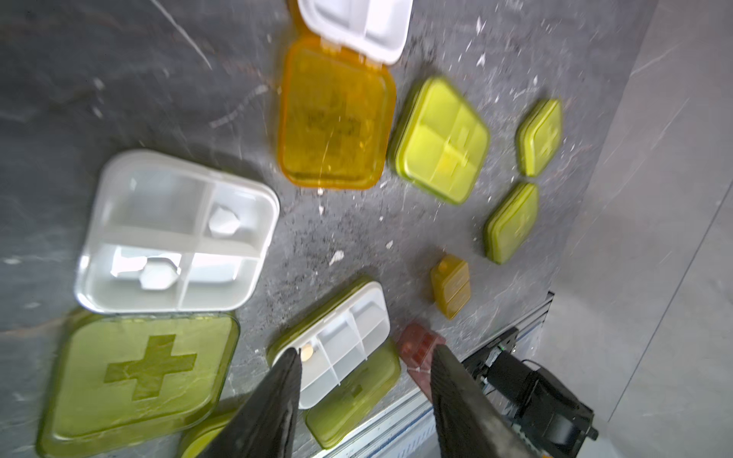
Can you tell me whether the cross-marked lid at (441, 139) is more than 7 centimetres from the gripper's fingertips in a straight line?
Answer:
yep
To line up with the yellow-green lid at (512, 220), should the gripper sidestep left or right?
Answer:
right
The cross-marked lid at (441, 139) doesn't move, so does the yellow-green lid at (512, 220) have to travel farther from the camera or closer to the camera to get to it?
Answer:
closer
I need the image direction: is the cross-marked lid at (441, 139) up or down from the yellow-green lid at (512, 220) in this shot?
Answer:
up
